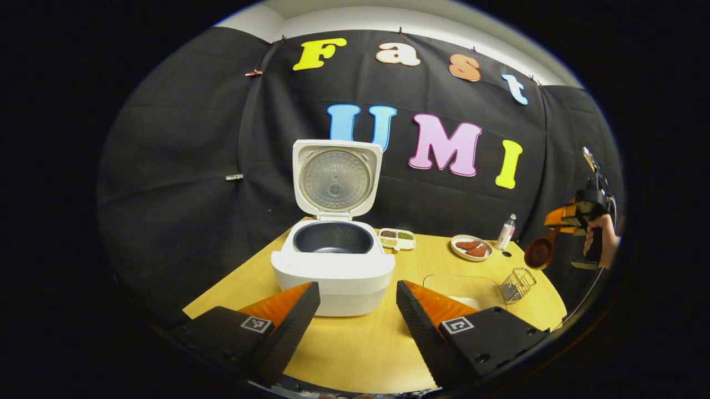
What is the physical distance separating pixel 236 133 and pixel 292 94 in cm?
38.3

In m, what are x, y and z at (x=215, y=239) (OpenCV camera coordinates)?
(-0.742, 0.208, 0.690)

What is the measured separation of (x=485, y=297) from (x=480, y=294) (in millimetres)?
22

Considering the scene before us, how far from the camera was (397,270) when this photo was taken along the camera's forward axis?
50.0 centimetres

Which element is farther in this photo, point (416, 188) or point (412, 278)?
point (416, 188)

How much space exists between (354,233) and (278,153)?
0.635 m

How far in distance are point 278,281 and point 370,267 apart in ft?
0.567

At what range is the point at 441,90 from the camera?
59.0 cm

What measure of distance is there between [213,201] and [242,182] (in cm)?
22.0

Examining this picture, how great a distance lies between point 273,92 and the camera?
2.293 ft

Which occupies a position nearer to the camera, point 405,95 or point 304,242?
point 304,242

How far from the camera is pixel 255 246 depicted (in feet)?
3.063

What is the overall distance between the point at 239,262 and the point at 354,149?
1004 millimetres

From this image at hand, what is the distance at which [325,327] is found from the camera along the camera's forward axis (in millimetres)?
288

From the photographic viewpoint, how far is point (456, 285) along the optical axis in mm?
403

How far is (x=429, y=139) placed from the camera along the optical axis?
68.1cm

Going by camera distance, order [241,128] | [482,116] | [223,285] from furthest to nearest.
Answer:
[241,128] → [482,116] → [223,285]

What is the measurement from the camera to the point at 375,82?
0.638 meters

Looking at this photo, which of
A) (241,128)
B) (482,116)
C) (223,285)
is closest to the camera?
(223,285)

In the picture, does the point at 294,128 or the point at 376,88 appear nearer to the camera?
the point at 376,88

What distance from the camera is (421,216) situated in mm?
792

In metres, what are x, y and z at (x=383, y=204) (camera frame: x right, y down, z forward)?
(0.118, 0.003, 0.807)

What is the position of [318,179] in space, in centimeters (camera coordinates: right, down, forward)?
(-11.0, -7.9, 48.4)
